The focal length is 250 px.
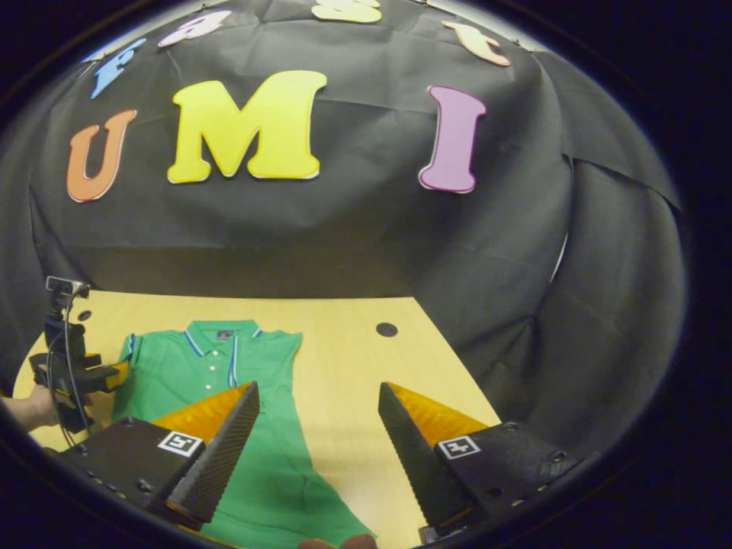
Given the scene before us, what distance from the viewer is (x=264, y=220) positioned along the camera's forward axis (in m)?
0.47

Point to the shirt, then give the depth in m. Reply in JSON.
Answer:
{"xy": [229, 381], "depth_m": 0.336}

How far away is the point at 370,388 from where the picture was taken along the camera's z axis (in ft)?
1.33

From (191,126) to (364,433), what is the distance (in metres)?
0.74

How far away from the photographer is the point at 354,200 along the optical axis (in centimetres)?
49.1

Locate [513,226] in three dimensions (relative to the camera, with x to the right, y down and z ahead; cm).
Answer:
(41.6, -14.8, 57.5)

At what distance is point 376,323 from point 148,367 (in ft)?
1.76

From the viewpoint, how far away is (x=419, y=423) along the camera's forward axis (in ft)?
0.30

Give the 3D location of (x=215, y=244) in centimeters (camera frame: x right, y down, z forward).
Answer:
(-33.1, -8.0, 46.5)

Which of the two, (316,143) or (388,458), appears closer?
(388,458)

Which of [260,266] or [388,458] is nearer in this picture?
[388,458]

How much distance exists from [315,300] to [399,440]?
578 mm

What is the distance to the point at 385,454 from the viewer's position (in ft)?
0.90

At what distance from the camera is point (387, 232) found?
55.8 cm

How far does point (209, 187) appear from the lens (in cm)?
40.5

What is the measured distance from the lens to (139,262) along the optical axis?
0.42 meters

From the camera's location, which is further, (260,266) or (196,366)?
(260,266)

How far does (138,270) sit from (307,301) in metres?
0.49
